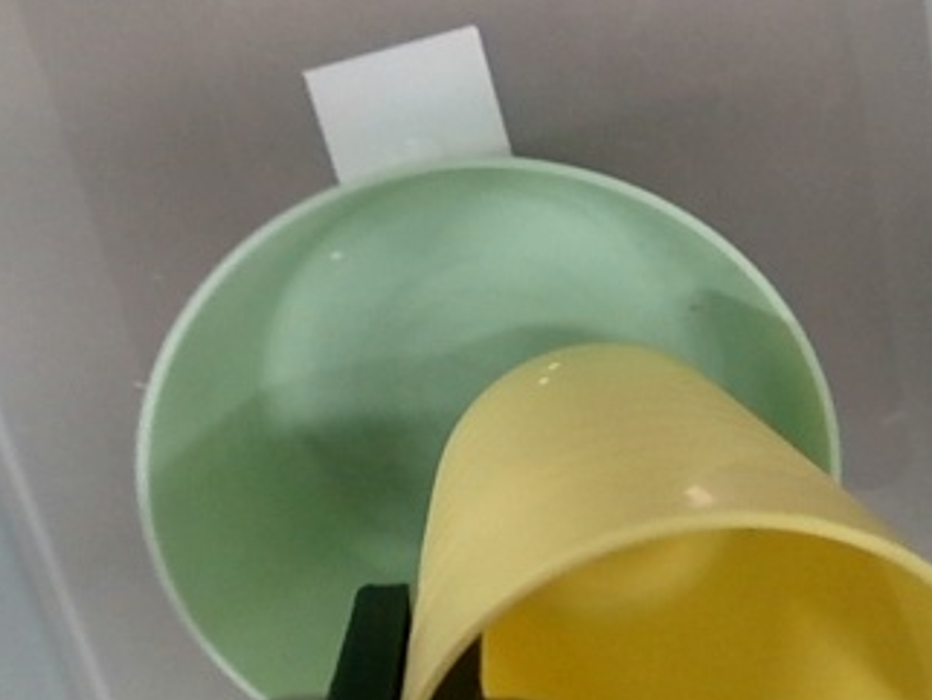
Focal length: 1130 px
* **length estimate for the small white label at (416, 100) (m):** 0.034
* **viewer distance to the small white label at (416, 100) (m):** 0.220
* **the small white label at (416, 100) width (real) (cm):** 2.4
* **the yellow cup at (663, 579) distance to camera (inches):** 8.0
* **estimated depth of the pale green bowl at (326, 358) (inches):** 9.1
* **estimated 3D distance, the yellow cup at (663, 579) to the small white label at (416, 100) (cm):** 10.1
